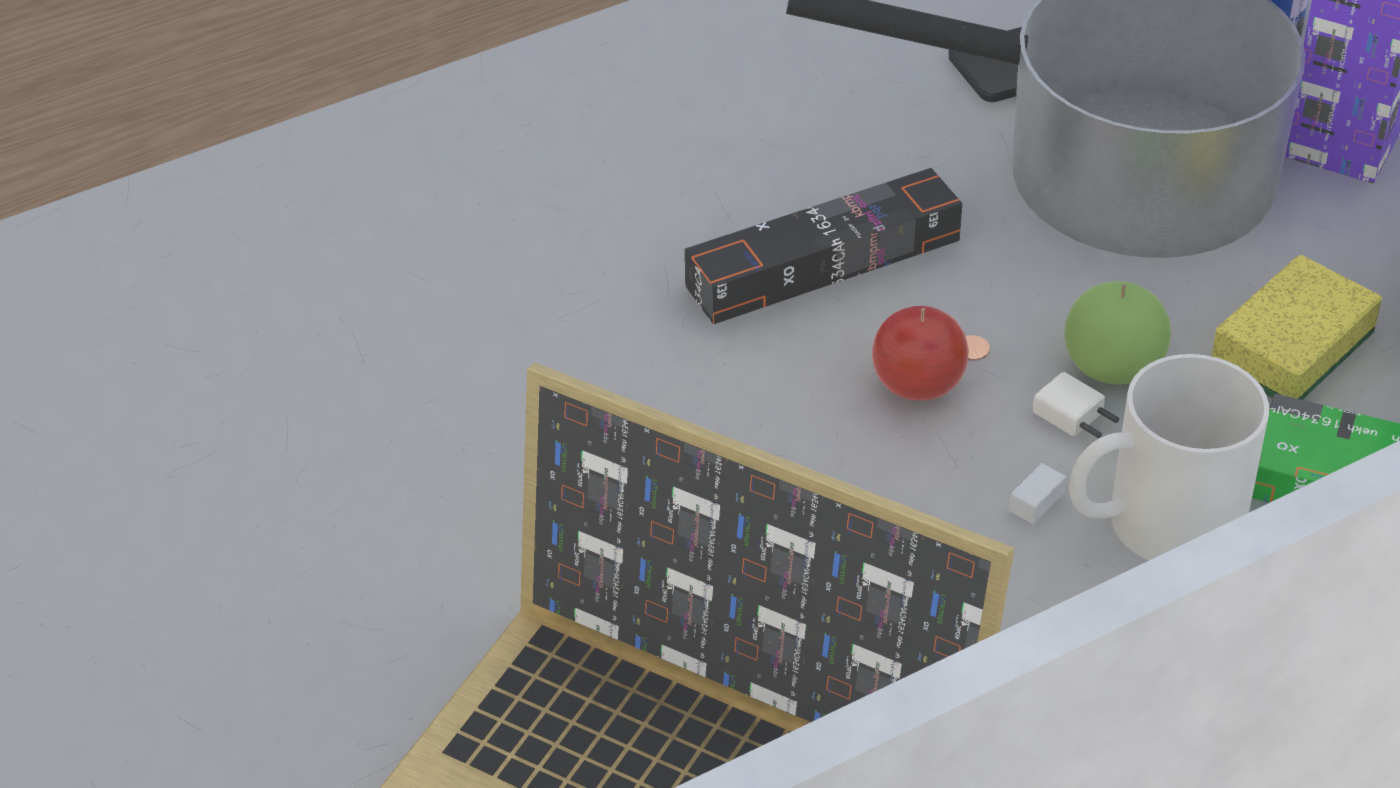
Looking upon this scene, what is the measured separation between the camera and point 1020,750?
3.001 feet

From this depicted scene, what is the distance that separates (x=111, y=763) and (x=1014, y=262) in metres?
0.720

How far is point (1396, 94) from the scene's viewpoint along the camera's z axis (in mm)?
1813

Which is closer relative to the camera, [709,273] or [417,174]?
[709,273]

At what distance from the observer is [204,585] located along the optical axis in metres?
1.593

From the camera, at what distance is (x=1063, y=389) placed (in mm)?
1684

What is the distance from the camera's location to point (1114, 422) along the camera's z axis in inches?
65.95

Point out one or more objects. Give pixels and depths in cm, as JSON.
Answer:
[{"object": "plug", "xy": [1071, 405], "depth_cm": 167.3}, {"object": "box", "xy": [822, 245], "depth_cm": 176.2}]

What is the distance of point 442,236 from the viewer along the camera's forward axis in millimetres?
1831

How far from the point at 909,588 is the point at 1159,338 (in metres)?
0.370

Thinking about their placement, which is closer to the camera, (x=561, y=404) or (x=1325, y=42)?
(x=561, y=404)

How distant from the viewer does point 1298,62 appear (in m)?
1.791

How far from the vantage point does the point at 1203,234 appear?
5.885 feet

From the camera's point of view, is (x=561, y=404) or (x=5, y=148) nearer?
(x=561, y=404)

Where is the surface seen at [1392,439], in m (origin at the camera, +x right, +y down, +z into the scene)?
(0.445, 0.029, 1.629)

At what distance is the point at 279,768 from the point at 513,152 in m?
0.582

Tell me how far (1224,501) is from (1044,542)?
120 mm

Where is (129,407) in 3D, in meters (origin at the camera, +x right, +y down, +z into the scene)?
(-0.385, 0.009, 1.709)
